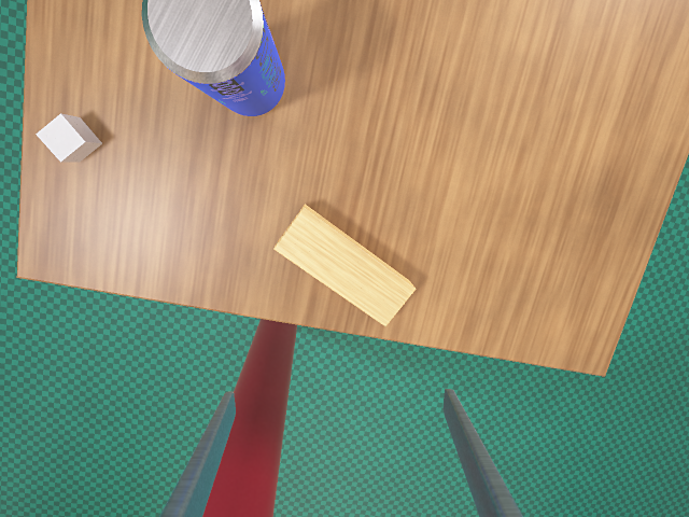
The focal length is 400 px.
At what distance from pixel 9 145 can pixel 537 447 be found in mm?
1660

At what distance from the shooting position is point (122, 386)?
1.111 metres

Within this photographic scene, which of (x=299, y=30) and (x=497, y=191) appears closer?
(x=299, y=30)

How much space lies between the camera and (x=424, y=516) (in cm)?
127.6

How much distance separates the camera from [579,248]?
0.354 m

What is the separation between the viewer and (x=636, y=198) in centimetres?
34.7

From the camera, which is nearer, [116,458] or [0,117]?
[0,117]

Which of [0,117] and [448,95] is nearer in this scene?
[448,95]

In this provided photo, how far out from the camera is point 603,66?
0.321 meters

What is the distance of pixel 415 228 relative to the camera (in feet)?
1.116

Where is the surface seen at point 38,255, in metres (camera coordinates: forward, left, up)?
(0.325, 0.247, 0.002)

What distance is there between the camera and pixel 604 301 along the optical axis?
0.367m

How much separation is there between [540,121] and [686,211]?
3.610 feet

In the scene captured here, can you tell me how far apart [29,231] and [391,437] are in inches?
43.93

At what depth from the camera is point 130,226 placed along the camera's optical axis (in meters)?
0.325

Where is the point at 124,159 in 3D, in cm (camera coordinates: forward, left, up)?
(31.3, 17.1, 7.7)

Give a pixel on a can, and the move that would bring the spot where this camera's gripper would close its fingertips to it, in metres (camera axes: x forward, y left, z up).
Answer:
(219, 50), offset (0.053, 0.054, 0.137)

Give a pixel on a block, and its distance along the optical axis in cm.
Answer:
(345,265), 31.6 cm

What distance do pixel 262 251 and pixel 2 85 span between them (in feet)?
3.313
